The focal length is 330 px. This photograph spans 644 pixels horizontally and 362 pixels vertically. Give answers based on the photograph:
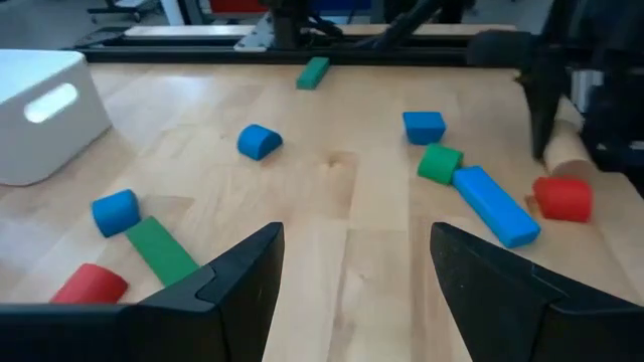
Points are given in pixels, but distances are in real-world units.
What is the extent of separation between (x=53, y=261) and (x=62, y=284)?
2.7cm

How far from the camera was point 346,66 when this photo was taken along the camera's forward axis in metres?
0.475

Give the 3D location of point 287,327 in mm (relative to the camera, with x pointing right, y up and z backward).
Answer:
(-23, -89, -202)

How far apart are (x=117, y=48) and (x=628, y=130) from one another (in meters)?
0.685

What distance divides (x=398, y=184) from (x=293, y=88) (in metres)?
0.221

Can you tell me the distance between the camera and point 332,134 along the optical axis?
0.352m

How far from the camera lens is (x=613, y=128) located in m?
0.275

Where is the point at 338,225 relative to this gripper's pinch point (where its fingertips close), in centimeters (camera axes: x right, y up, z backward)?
(0.1, -1.4, -14.9)

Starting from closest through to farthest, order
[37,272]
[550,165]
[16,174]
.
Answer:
[37,272], [550,165], [16,174]

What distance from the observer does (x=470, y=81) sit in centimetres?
42.5

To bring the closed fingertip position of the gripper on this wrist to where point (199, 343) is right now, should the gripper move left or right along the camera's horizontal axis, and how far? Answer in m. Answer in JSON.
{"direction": "left", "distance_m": 0.031}

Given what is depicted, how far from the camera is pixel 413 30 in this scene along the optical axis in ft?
1.399

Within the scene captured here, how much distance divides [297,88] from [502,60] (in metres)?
0.249

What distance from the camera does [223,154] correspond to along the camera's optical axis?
0.337m

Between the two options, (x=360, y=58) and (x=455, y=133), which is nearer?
(x=455, y=133)

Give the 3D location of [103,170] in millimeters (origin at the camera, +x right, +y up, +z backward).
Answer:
(-226, 14, -330)

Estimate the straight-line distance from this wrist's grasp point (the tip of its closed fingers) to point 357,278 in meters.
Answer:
0.124

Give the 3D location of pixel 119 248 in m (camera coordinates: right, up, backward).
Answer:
(-0.161, -0.051, -0.254)

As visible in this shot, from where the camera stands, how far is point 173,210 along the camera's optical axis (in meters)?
0.282

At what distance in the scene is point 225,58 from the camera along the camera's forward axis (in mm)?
504

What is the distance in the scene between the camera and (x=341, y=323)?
0.202 metres

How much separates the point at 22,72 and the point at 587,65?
514 mm

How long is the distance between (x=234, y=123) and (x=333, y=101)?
12.3cm

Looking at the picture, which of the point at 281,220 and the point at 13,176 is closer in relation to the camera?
the point at 281,220

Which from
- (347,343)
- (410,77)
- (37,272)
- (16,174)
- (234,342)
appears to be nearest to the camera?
(234,342)

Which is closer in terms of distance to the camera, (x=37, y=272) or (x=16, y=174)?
(x=37, y=272)

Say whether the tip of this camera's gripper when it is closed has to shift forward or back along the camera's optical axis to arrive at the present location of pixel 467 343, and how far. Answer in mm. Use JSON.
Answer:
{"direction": "back", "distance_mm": 26}
